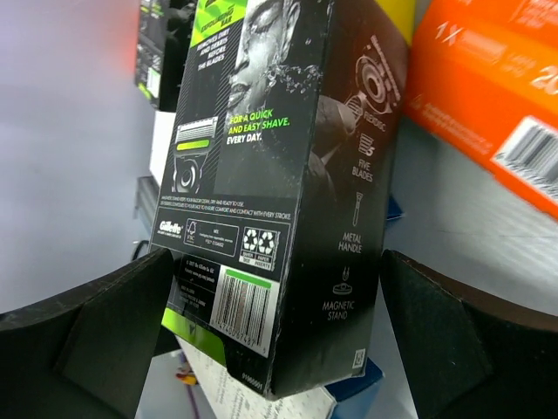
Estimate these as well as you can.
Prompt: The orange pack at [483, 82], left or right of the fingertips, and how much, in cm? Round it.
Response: right: 8 centimetres

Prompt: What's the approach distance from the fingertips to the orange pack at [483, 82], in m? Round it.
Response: 0.03 metres

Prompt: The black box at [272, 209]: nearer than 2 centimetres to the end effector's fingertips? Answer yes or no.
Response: no

